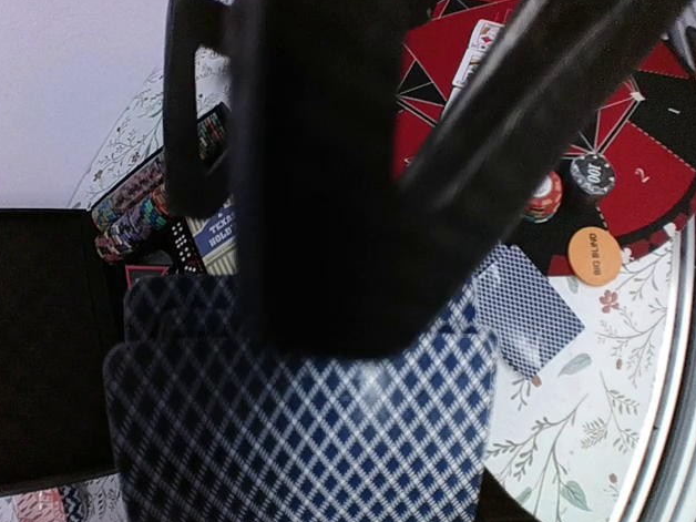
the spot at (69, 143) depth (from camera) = 414 millimeters
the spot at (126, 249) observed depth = 337 millimeters
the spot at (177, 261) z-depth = 329 millimeters
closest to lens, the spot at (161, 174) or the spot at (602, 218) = The spot at (602, 218)
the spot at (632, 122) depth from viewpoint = 283 millimeters
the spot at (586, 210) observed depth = 268 millimeters
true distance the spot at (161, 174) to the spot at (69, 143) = 226 millimeters
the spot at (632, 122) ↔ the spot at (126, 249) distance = 522 millimeters
